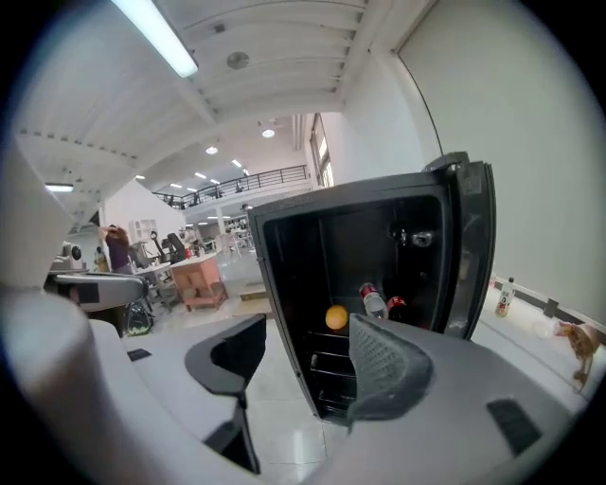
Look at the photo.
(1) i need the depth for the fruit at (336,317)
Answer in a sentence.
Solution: The fruit at (336,317) lies at roughly 0.39 m from the camera.
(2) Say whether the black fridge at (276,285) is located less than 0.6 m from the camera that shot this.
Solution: Yes
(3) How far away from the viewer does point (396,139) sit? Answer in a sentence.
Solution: As far as I can tell, point (396,139) is 1.10 m from the camera.
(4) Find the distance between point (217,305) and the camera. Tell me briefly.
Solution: Looking through the camera, point (217,305) is about 2.08 m away.
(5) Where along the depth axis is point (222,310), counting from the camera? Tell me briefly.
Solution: The distance between the lens and point (222,310) is 2.03 m.
